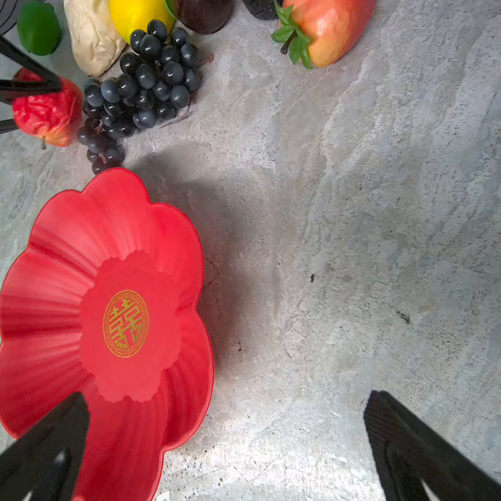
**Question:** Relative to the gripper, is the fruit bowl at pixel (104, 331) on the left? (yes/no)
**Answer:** Yes.

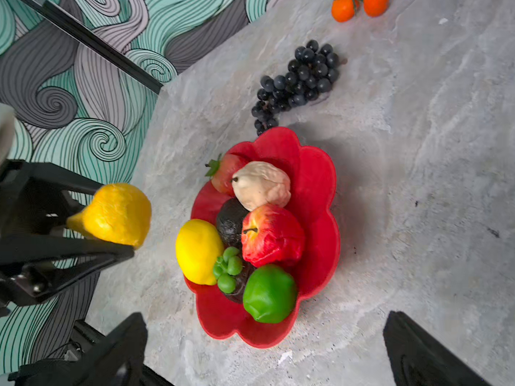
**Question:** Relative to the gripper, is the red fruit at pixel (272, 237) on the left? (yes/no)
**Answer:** No.

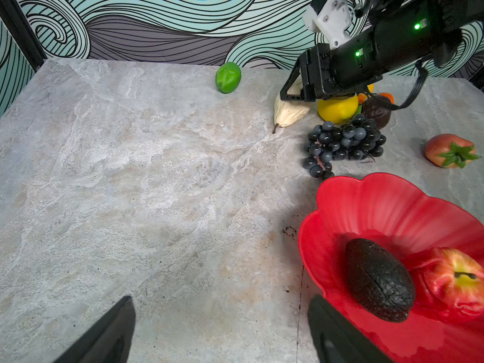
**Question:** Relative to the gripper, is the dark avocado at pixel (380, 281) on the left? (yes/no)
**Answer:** No.

